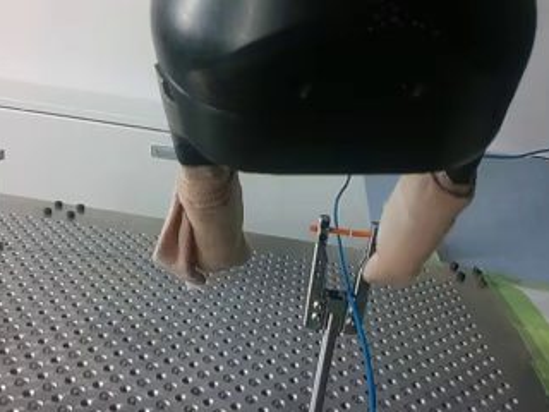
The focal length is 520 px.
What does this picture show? It shows a black robot gripper with tan-covered fingers above a perforated metal table, next to a metal stand holding an orange stick.
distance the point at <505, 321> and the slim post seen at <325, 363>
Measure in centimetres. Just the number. 34.4
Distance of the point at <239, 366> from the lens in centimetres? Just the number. 41.6
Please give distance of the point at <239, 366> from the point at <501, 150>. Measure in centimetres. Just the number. 108.6
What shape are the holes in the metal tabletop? Round
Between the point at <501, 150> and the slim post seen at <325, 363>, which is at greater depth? point at <501, 150>
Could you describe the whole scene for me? A black gripper with two fingers wrapped in tan material hangs over a grey metal table full of holes. Between the fingers is a slim metal stand with two upright prongs, an orange stick across the top and a blue cable running past it. A white cabinet stands behind the table, and there is a blue surface with green tape on the right.
